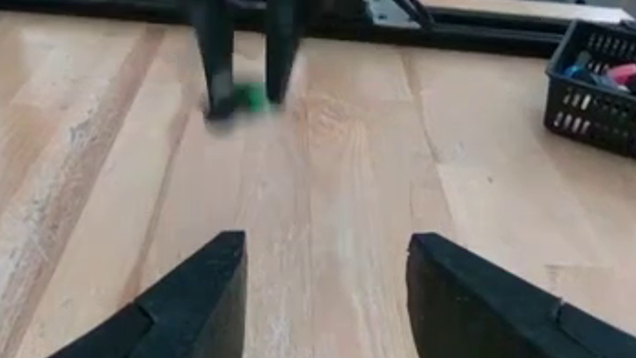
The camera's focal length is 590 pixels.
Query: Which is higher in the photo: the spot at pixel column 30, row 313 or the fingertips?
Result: the fingertips
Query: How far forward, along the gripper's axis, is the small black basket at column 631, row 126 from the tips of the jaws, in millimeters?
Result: 325
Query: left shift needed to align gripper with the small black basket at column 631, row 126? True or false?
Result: false
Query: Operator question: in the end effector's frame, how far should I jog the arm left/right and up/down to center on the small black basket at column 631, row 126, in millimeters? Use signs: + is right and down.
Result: [262, 82]
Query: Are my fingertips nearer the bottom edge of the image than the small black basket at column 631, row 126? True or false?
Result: true
